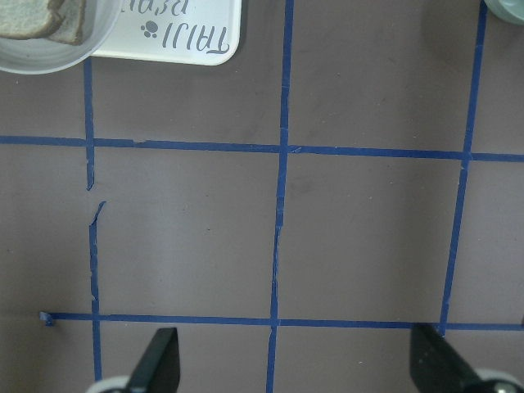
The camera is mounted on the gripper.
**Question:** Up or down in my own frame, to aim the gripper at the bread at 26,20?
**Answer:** Move up.

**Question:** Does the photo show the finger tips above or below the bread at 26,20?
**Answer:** The finger tips appear below the bread at 26,20 in the photo.

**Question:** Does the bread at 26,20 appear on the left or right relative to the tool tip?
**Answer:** Left, no doubt.

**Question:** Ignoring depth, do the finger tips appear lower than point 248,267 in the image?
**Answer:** Yes.

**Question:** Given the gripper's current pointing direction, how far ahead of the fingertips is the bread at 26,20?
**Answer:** 199 mm along the approach axis.

